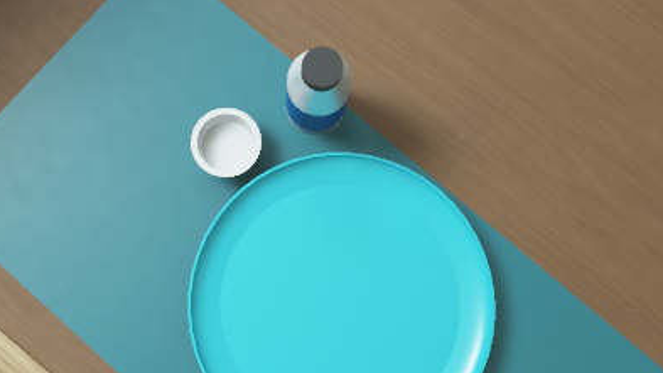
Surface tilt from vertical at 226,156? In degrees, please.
90°.
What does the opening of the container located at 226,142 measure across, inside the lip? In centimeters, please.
4.7 cm.
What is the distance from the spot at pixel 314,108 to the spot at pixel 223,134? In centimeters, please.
10.8 cm.
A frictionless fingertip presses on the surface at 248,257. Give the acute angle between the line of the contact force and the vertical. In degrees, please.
0°.
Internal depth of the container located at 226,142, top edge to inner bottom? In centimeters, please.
1.7 cm.
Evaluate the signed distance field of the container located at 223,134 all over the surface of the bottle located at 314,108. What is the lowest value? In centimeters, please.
2.8 cm.
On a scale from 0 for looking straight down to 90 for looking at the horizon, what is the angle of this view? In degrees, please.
9°.
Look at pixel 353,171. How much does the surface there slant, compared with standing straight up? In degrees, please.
68°.
